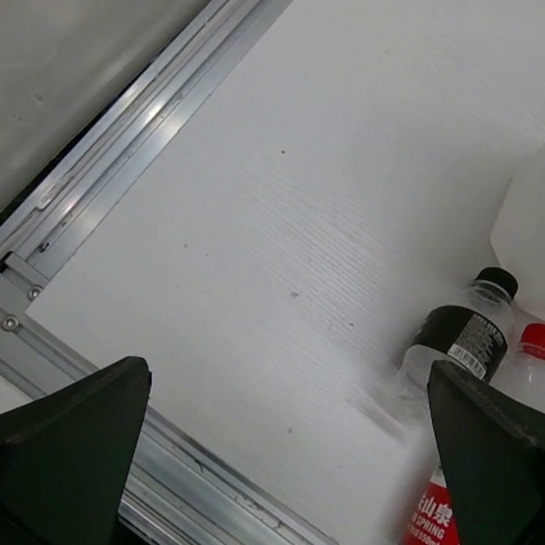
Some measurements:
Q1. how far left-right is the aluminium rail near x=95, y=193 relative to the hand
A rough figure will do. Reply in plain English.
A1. Roughly 7 inches left for the aluminium rail near x=95, y=193.

